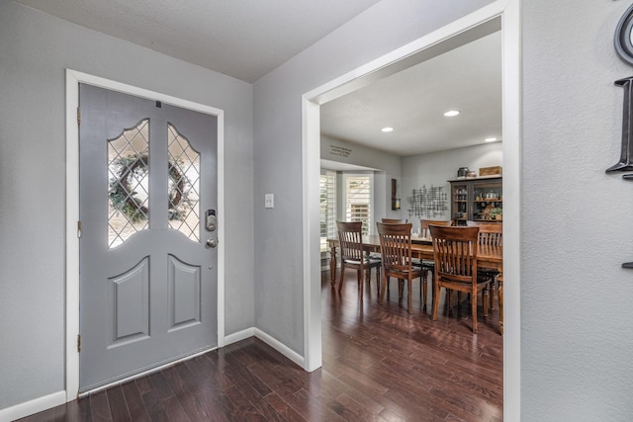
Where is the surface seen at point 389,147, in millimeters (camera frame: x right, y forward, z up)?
(1443, 5633, 1257)

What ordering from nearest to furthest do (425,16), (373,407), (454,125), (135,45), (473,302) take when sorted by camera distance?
(425,16), (373,407), (135,45), (473,302), (454,125)

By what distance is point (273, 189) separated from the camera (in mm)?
2434

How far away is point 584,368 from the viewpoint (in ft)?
3.40

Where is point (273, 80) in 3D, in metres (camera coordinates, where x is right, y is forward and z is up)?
(-0.37, 2.42, 1.11)

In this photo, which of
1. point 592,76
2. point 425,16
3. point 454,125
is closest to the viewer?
point 592,76

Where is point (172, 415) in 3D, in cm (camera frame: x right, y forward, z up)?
(-83, 164, -118)

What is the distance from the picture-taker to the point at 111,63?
1.95 meters

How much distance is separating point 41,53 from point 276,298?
2.27 meters

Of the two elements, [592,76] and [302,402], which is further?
[302,402]

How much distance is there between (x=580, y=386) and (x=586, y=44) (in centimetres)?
124

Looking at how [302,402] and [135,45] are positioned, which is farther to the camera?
[135,45]

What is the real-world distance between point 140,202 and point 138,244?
307 mm

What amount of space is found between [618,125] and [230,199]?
2385 mm

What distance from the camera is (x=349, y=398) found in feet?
5.79

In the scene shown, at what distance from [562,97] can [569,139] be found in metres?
0.16

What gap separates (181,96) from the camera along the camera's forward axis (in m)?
2.26

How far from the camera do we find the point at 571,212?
1.05 m

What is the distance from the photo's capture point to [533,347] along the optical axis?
1.14 meters

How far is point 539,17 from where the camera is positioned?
1104 millimetres

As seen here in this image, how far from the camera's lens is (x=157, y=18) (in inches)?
69.3

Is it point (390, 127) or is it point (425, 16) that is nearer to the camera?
point (425, 16)

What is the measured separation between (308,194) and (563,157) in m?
1.43
